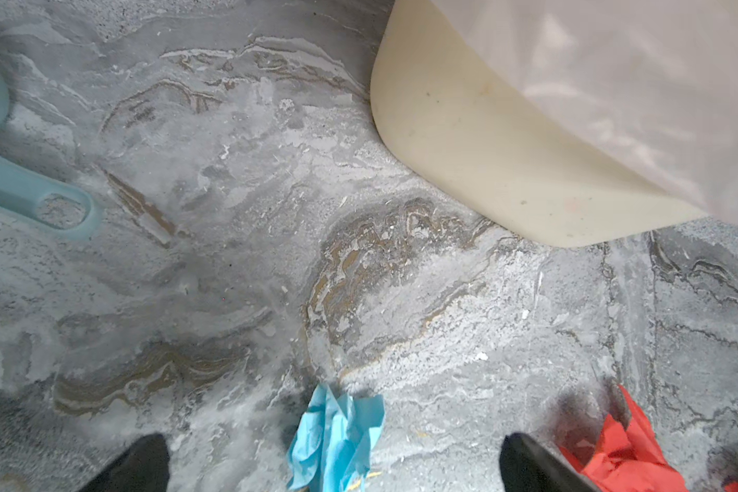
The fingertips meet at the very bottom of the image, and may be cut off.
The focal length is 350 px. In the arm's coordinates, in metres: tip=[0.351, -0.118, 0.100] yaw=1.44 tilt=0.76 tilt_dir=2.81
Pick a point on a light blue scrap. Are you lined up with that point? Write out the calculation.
Light blue scrap: at (332, 466)
Where the gripper would land, going straight down: (304, 418)
Offset right in the picture ≈ 0.013 m
Offset up in the picture ≈ -0.019 m
Picture right, in the arm's axes = (cos(yaw), sin(yaw)) = (cos(1.44), sin(1.44)) = (0.130, 0.991)
Picture up, in the arm's axes = (-sin(yaw), cos(yaw)) = (-0.991, 0.130)
Move = offset right * picture right + offset up * picture up = 0.013 * (0.130, 0.991) + (-0.019) * (-0.991, 0.130) = (0.021, 0.010) m
Target = tip + move = (0.351, -0.118) + (0.021, 0.010) = (0.372, -0.108) m
Length of the move = sqrt(0.021^2 + 0.010^2) = 0.023 m
Lined up (within 0.02 m)? 0.023 >= 0.02, so no
